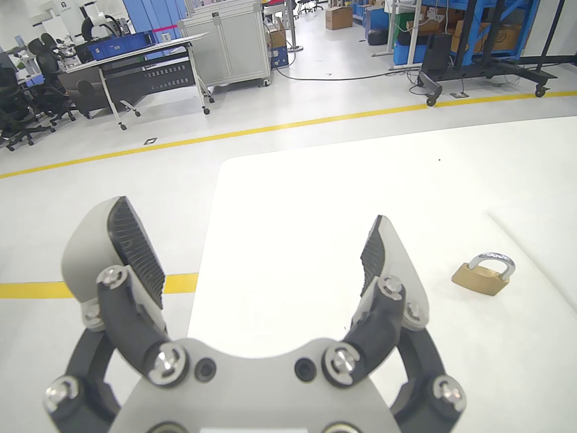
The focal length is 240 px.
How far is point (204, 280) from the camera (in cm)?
32.7
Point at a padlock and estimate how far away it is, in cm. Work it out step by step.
Location: (471, 276)
Edge pixels: (463, 262), (509, 281)
Size in pixels = √((509 − 463)² + (281 − 262)²) = 50 px
Actual size ≈ 4.7 cm
Distance = focal length × actual size ÷ size in pixels = 240 × 4.7 ÷ 50 = 22.6 cm
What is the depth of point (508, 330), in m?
0.223
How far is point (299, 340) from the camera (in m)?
0.257
